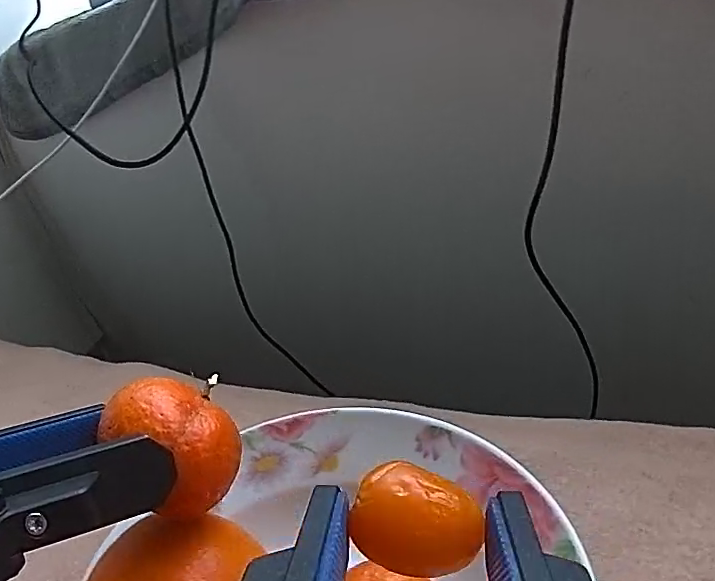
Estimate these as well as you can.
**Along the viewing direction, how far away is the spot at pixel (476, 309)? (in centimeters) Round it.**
39

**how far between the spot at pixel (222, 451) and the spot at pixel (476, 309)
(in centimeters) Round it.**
26

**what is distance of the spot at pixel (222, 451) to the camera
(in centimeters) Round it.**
15

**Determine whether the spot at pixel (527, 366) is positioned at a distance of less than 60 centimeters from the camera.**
yes

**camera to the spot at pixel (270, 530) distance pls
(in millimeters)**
216

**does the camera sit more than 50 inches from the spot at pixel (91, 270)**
no

